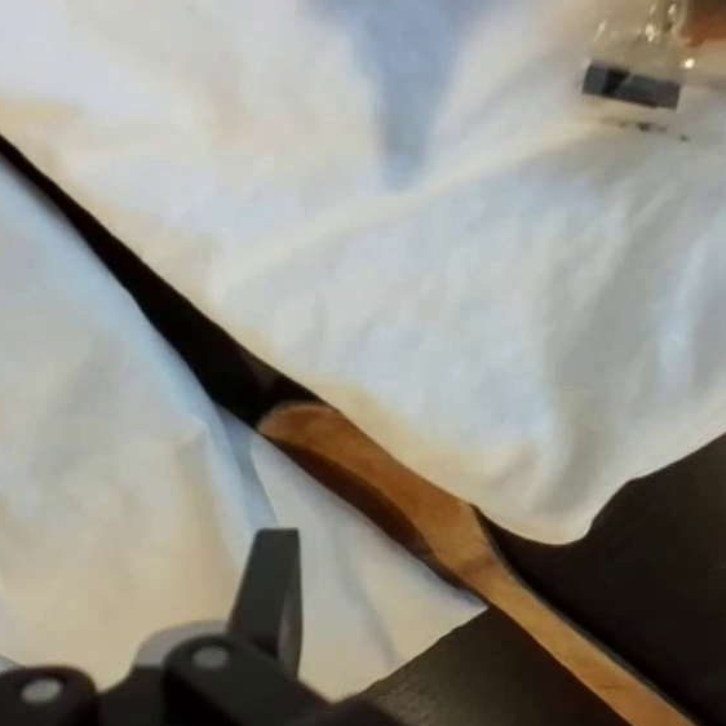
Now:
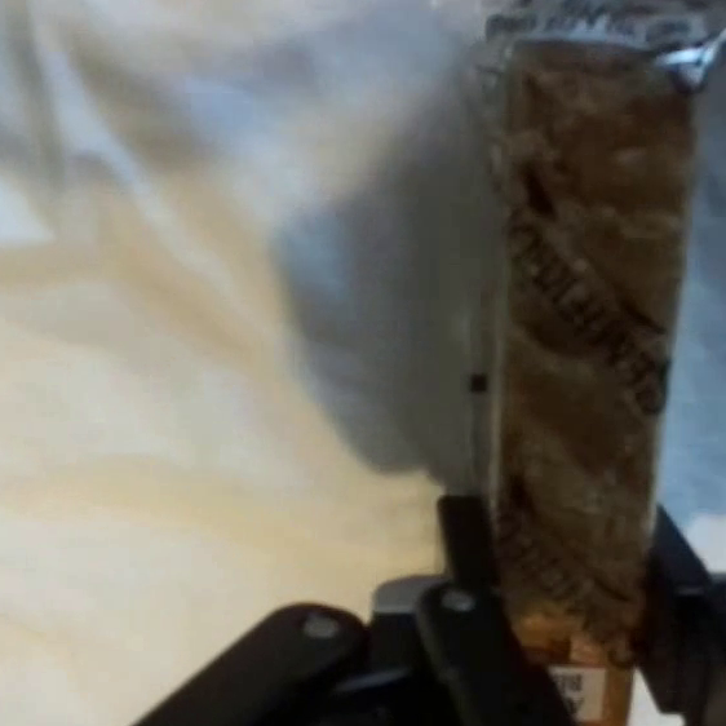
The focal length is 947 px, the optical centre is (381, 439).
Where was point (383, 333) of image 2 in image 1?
out of view
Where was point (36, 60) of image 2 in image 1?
out of view
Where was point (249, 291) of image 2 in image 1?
out of view
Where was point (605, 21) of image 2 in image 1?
out of view
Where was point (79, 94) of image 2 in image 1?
out of view
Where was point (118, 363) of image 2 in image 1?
out of view
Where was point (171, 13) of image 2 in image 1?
out of view
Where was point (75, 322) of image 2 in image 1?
out of view
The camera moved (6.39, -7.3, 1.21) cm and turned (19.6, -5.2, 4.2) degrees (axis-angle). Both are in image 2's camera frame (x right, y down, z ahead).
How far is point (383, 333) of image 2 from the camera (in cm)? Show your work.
Same point in image 1: out of view, so can't triangulate
Estimated depth: about 16.3 cm
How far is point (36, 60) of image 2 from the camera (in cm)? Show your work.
Same point in image 1: out of view, so can't triangulate
Estimated depth: about 14.2 cm
